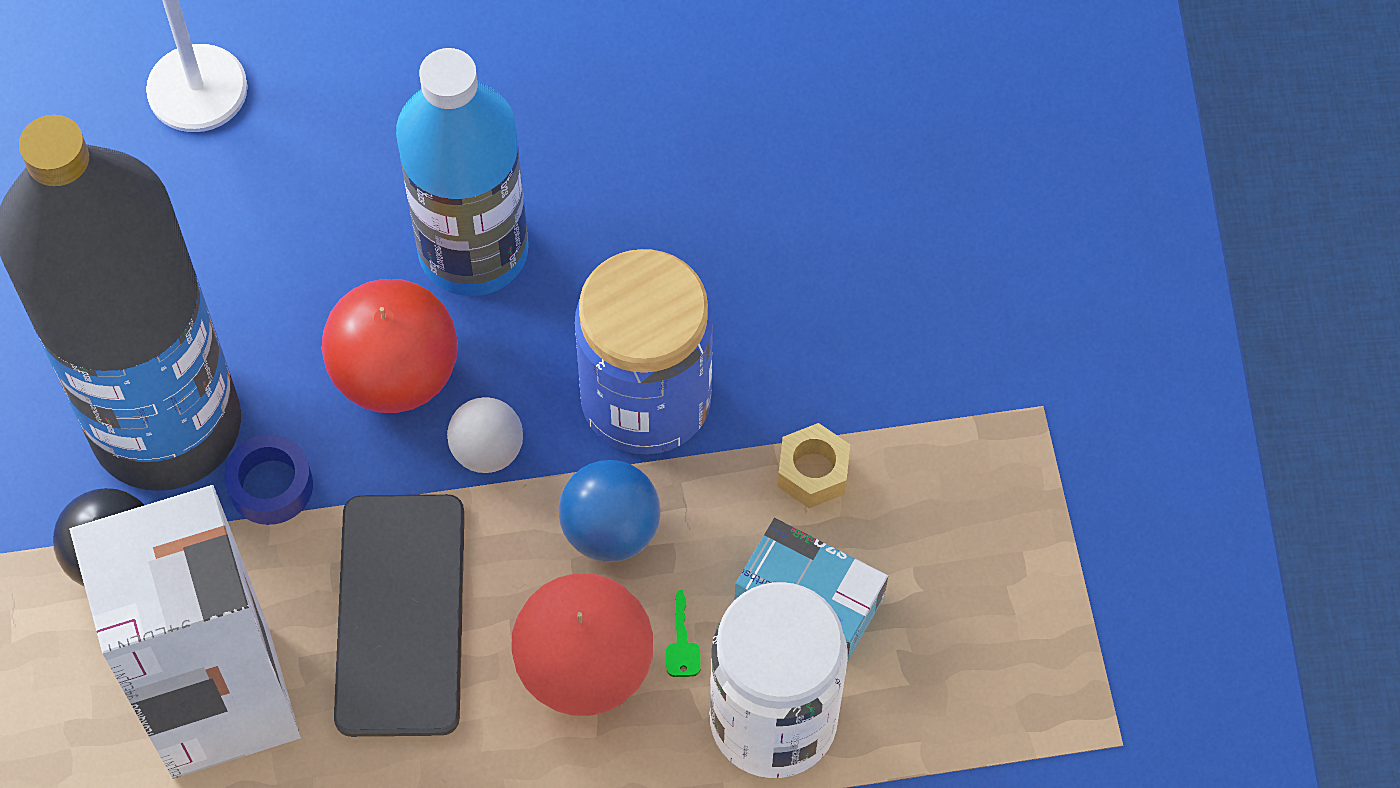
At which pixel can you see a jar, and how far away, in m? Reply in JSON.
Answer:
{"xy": [644, 351], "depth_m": 1.444}

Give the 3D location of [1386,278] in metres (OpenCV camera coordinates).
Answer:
(0.602, -0.101, 2.371)

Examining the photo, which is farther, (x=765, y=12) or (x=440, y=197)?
(x=765, y=12)

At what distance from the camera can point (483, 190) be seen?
1.487m

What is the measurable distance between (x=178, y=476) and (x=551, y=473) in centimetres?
21.0

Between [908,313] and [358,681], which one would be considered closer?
[358,681]

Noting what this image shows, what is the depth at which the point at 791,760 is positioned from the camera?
143.4cm

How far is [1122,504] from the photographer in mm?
1537

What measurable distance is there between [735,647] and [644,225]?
0.342 metres

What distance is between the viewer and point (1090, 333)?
5.197 feet

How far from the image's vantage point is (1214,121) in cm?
243.9

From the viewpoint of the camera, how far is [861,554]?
1.521 metres

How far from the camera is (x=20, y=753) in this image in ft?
4.816

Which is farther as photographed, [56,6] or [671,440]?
[56,6]

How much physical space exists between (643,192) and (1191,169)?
33.1 centimetres

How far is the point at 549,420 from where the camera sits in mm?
1558

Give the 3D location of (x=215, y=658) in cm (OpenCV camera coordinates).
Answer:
(-23.9, 13.1, 133.5)

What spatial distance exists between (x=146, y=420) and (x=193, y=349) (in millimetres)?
54

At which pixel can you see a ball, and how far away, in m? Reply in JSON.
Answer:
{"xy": [609, 511], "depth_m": 1.473}
